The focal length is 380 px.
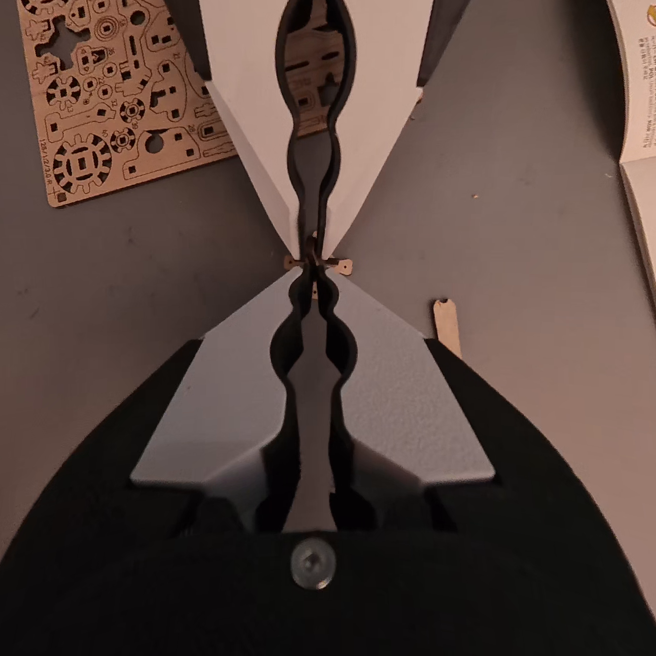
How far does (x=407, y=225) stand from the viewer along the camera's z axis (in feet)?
0.524

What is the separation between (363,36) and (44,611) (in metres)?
0.131

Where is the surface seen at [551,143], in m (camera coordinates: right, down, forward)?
(0.092, -0.078, 0.154)

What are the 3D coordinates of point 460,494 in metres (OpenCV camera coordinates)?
(0.021, 0.027, 0.065)

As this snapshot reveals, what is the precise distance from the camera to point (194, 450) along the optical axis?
70mm

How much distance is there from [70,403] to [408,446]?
16.8 centimetres

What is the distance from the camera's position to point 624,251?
0.496 ft

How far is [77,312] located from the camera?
175 millimetres

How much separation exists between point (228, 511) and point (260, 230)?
0.129 meters

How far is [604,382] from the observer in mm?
152

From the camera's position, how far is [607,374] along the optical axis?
152 mm

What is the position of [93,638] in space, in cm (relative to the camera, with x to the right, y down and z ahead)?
(-2.7, 3.5, 4.6)

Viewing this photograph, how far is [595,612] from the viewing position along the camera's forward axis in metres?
0.053

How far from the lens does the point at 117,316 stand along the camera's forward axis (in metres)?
0.173

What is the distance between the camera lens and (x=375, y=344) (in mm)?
95
